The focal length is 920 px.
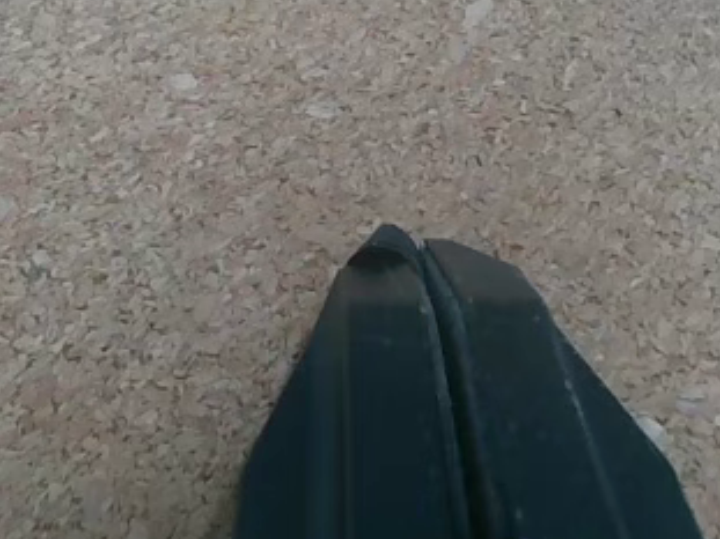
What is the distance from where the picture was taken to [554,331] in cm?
8.1

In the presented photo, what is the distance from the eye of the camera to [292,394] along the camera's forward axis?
0.271 ft

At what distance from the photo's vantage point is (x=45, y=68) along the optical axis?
122 millimetres

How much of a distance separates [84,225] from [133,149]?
0.043 feet

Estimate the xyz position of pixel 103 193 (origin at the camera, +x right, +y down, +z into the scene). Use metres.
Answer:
(-0.032, -0.009, 0.111)

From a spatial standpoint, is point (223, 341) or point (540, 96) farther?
point (540, 96)

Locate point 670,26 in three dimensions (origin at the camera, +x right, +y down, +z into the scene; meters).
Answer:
(0.048, -0.038, 0.140)

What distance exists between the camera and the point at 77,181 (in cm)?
11.2

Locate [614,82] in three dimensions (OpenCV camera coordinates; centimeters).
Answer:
(3.7, -2.7, 13.1)

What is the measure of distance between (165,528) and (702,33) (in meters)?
0.107

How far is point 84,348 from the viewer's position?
0.326ft

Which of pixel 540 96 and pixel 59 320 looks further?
pixel 540 96

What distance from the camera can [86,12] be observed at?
0.423 ft

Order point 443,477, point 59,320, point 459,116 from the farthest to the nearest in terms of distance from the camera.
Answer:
1. point 459,116
2. point 59,320
3. point 443,477

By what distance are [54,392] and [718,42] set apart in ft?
0.355

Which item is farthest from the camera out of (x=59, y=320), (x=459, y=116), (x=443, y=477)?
(x=459, y=116)

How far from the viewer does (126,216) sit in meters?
0.109

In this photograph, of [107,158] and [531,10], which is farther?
[531,10]

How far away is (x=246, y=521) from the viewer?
2.89 inches

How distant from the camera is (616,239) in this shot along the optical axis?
0.115 m

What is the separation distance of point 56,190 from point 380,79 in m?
0.046

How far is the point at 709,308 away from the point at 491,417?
0.054m

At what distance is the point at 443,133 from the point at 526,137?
0.011 m
